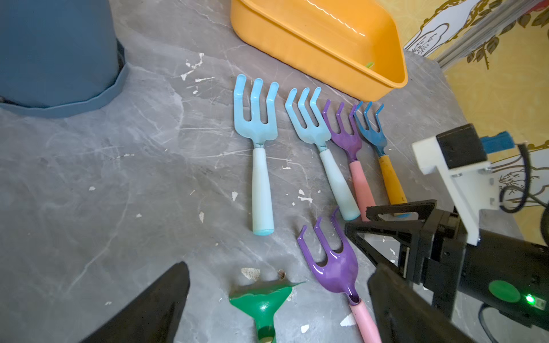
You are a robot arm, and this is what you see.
[INFO] the orange-yellow storage box at (300, 50) or the spot at pixel (443, 251) farther away: orange-yellow storage box at (300, 50)
[INFO] the spot at pixel (413, 131) or the spot at pixel (371, 226) farther away: spot at pixel (413, 131)
[INFO] the spot at pixel (362, 269) or the spot at pixel (415, 268) farther away: spot at pixel (362, 269)
[INFO] Distance (the orange-yellow storage box at (300, 50), the spot at pixel (413, 131)) (cm): 32
[INFO] distance the spot at pixel (443, 251) to the spot at pixel (371, 226) (cm): 7
[INFO] the spot at pixel (236, 107) observed depth (cm): 28
